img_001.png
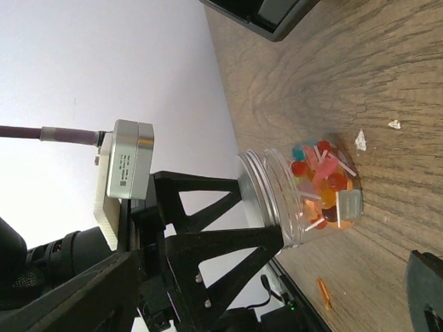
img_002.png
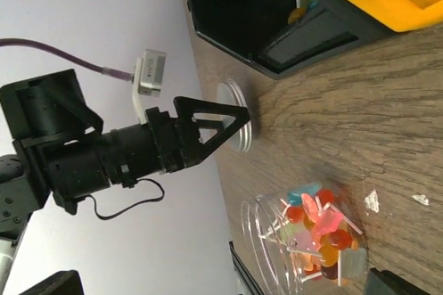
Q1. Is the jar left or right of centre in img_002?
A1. right

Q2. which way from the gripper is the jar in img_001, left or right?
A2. right

